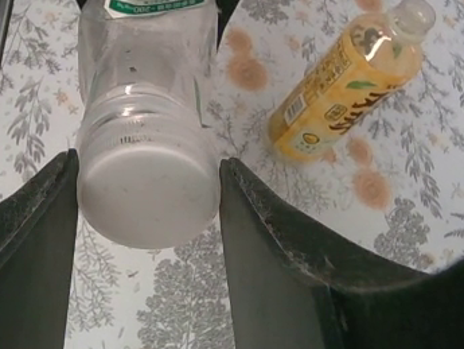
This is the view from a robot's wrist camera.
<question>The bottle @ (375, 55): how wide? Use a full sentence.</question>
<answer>A gripper closing on the bottle @ (375, 55) needs an opening of about 5.3 centimetres.</answer>
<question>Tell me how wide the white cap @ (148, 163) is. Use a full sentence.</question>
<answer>For the white cap @ (148, 163), the width is 3.6 centimetres.</answer>
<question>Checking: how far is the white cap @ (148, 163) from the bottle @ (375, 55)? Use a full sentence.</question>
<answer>Measured point to point, the white cap @ (148, 163) and the bottle @ (375, 55) are 29.8 centimetres apart.</answer>
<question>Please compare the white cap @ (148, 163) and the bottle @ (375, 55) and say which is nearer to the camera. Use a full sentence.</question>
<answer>In the comparison between the white cap @ (148, 163) and the bottle @ (375, 55), the closer to the camera is the white cap.</answer>
